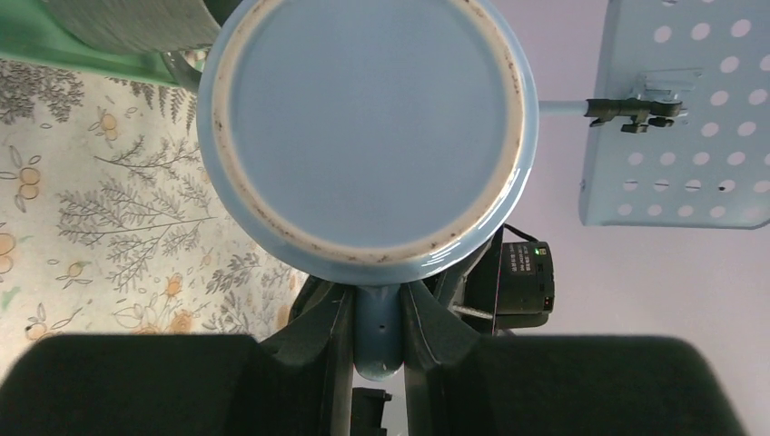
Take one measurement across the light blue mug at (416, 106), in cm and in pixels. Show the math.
Actual span ≈ 9.6 cm
Edges: (254, 239), (511, 30)
Span in the image = sqrt((511 - 254)^2 + (239 - 30)^2) = 331 px
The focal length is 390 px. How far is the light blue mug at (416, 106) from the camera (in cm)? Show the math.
Depth = focal length * actual span / span in the image = 390 * 9.6 / 331 = 11.3 cm
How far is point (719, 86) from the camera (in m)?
0.520
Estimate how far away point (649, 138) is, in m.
0.569
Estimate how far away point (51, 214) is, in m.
0.212
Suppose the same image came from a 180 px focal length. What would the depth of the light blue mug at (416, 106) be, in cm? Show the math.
Depth = focal length * actual span / span in the image = 180 * 9.6 / 331 = 5.2 cm
